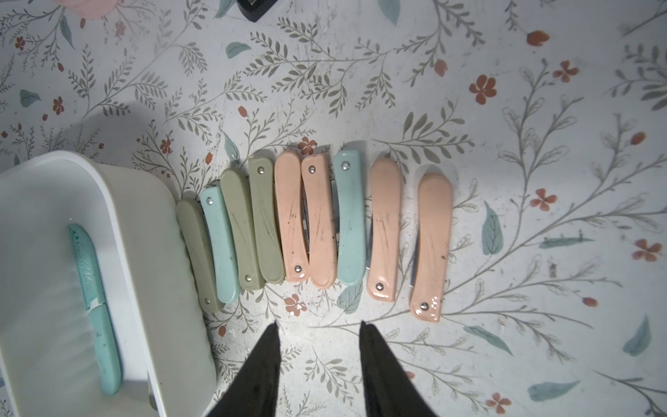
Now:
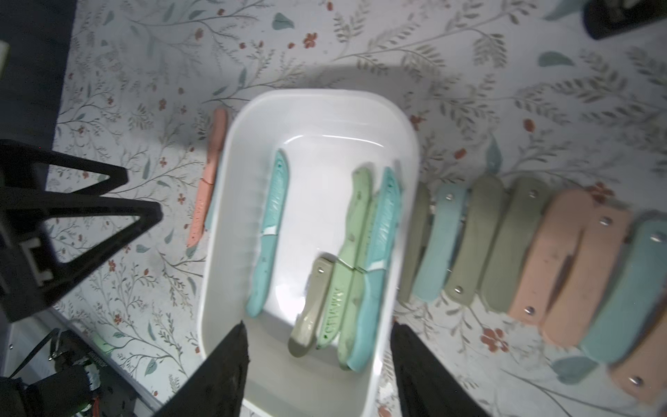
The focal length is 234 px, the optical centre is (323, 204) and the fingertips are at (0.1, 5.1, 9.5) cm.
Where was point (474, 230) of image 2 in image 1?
[235, 222]
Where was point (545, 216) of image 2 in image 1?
[275, 185]
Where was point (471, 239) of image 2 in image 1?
[237, 230]
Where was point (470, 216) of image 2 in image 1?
[228, 210]
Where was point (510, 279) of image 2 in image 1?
[275, 249]
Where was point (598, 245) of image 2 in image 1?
[315, 191]
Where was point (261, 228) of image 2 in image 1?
[85, 305]
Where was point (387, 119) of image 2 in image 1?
[78, 170]
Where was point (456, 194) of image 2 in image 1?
[213, 196]
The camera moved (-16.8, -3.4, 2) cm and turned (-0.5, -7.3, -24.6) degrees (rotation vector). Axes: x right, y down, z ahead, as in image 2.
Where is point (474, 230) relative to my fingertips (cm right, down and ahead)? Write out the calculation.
In image 1: (235, 222)
Lens distortion: small
Without the rotation = (235, 222) rotated by (0.5, 7.3, 24.6) degrees = (268, 189)
Shift in x = 268 − 474 = -206 px
Pixels from centre = 268 − 323 = -55 px
Depth = (focal length × move right − pixels from centre × move ahead) / shift = (234 × (-16.8) − (-55) × 2) / (-206) = (-3931.2 − (-110)) / (-206) = -3821.2 / (-206) = 18.5 cm
Right of the camera = (x − centre x) × depth / focal length = (474 − 323) × 18.5 / 234 = 11.9 cm
Down from the camera = (y − centre y) × depth / focal length = (230 − 204) × 18.5 / 234 = 2.1 cm
From the fingertips = (right, down, depth) − fingertips = (11.9, 2.1, 18.5) − (0.1, 5.1, 9.5) = (11.8, -3.0, 9.0) cm
Between the fingers? no
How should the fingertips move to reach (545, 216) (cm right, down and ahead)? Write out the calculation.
In image 1: (275, 185)
Lens distortion: small
Without the rotation = (275, 185) rotated by (0.5, 7.3, 24.6) degrees = (317, 172)
Shift in x = 317 − 545 = -228 px
Pixels from centre = 317 − 323 = -6 px
Depth = (focal length × move right − pixels from centre × move ahead) / shift = (234 × (-16.8) − (-6) × 2) / (-228) = (-3931.2 − (-12)) / (-228) = -3919.2 / (-228) = 17.2 cm
Right of the camera = (x − centre x) × depth / focal length = (545 − 323) × 17.2 / 234 = 16.3 cm
Down from the camera = (y − centre y) × depth / focal length = (216 − 204) × 17.2 / 234 = 0.9 cm
From the fingertips = (right, down, depth) − fingertips = (16.3, 0.9, 17.2) − (0.1, 5.1, 9.5) = (16.2, -4.2, 7.7) cm
Between the fingers? no
